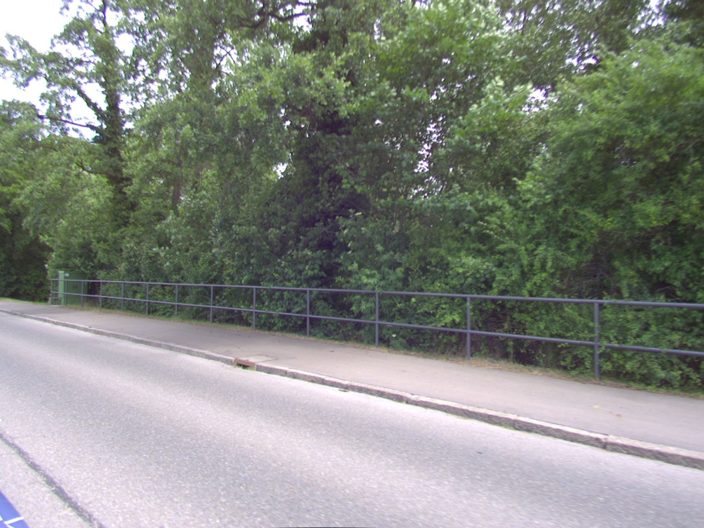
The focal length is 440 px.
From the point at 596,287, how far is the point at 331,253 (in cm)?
565

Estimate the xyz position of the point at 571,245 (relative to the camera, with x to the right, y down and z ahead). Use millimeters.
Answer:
(3552, -300, 7363)

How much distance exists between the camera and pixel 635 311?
6528 millimetres

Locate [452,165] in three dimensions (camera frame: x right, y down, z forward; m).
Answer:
(1.94, -1.86, 8.66)

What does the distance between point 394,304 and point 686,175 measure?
5.05 m

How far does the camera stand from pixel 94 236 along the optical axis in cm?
2100

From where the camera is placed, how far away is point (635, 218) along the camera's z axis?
22.2 ft

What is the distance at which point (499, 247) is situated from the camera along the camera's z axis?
8.24m

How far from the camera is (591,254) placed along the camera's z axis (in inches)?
280

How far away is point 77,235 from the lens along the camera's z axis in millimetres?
22418

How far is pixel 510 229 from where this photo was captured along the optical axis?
7824 millimetres

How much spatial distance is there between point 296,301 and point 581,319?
19.6 ft

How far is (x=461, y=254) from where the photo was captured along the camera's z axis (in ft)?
27.2

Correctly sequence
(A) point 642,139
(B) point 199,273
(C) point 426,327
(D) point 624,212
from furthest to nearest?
(B) point 199,273, (C) point 426,327, (D) point 624,212, (A) point 642,139

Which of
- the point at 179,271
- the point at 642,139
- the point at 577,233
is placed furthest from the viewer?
the point at 179,271

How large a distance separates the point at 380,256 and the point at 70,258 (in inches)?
771

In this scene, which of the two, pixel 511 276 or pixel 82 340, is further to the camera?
pixel 82 340

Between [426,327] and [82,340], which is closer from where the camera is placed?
[426,327]

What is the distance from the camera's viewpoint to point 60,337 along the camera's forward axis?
422 inches

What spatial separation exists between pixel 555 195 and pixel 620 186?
3.14 ft

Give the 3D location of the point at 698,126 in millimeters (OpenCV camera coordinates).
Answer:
(4613, -1786, 6129)

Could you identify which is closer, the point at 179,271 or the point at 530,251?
the point at 530,251

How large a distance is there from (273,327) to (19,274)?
27384 mm
